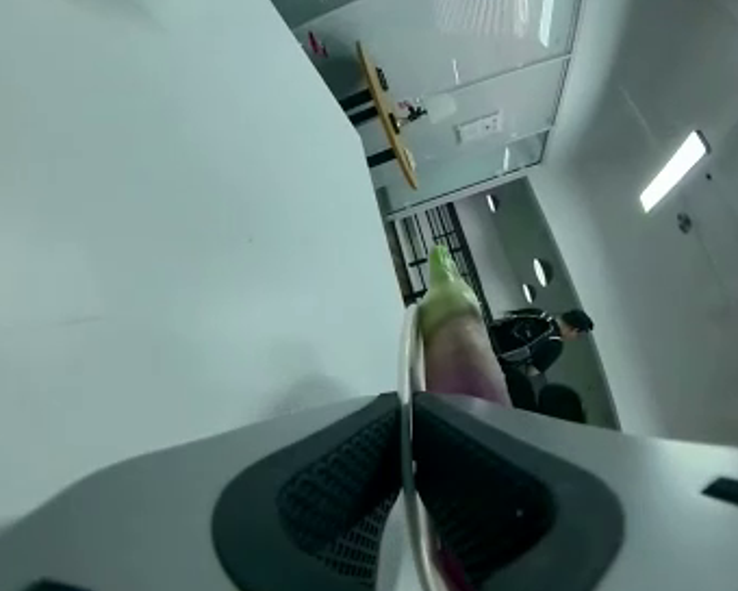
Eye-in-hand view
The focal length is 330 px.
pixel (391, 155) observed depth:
185 cm.
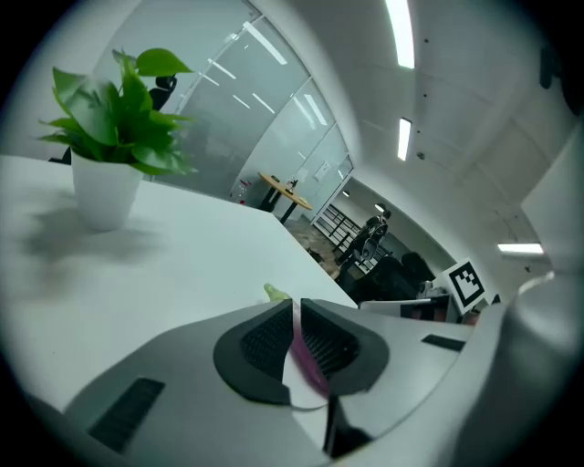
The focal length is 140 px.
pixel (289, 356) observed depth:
14 cm.
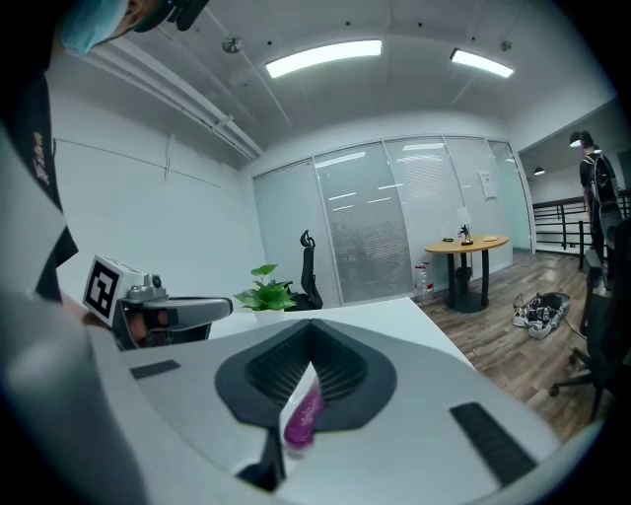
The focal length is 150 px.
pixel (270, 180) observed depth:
227 cm.
